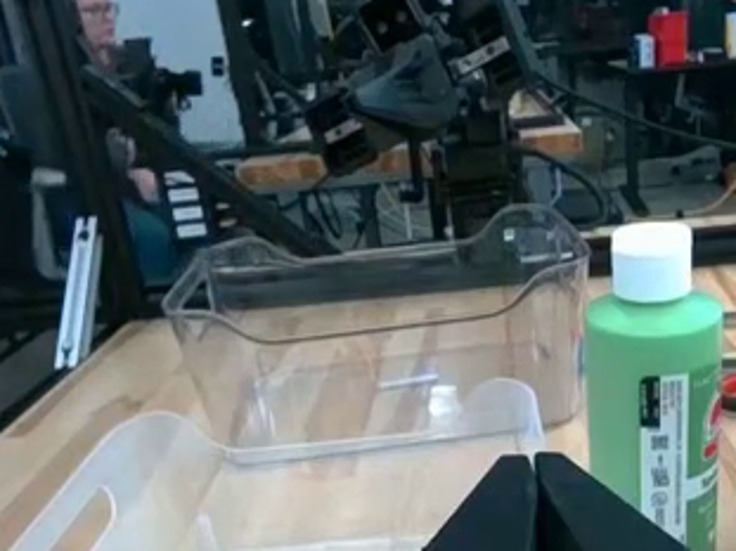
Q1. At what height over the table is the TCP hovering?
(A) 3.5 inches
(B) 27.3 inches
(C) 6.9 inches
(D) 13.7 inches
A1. C

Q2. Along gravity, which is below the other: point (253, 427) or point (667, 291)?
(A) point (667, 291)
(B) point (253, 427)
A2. B

